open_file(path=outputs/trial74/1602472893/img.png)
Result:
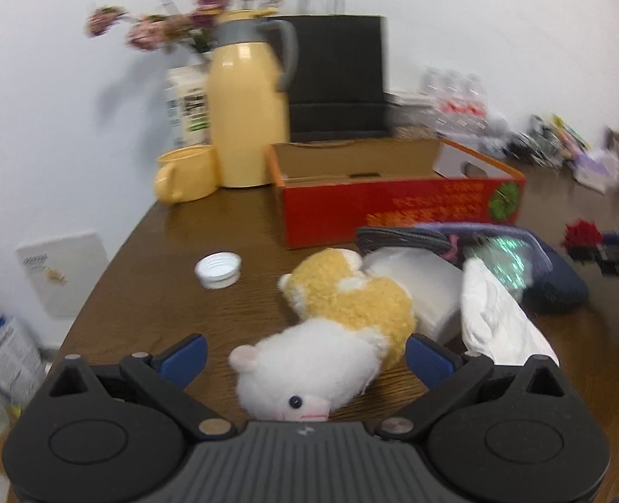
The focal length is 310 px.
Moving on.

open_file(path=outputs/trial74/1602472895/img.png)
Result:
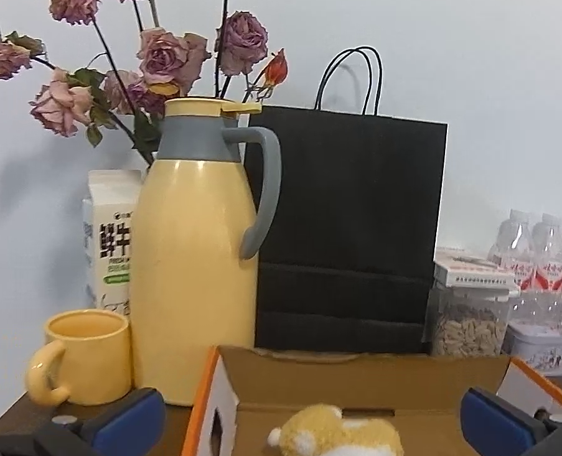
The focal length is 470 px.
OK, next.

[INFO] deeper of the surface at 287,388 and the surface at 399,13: the surface at 399,13
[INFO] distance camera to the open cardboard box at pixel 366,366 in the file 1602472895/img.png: 449 millimetres
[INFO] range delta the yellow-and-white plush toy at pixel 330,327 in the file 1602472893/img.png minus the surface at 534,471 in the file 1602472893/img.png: 130 millimetres
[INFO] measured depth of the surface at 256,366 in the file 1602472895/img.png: 445 millimetres
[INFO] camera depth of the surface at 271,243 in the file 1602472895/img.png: 588 millimetres
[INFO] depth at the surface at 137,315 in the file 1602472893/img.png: 251 millimetres
